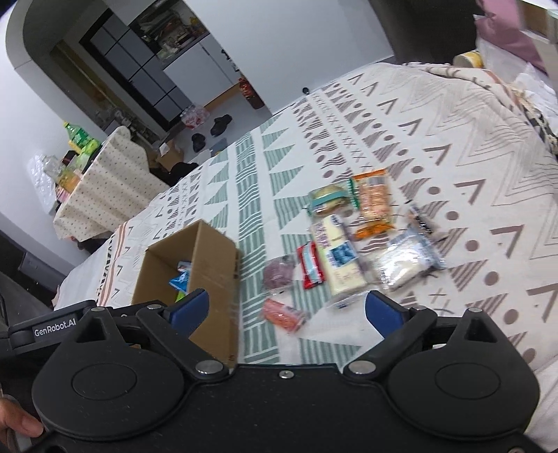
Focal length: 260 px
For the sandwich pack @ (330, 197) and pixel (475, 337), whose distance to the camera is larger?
the sandwich pack @ (330, 197)
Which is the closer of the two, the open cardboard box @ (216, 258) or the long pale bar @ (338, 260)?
the long pale bar
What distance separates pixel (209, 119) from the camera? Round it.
94 inches
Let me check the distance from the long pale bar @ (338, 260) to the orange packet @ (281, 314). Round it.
4 inches
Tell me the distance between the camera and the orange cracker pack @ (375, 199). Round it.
13 inches
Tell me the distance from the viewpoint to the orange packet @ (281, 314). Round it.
12 inches
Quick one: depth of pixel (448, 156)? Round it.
12 inches
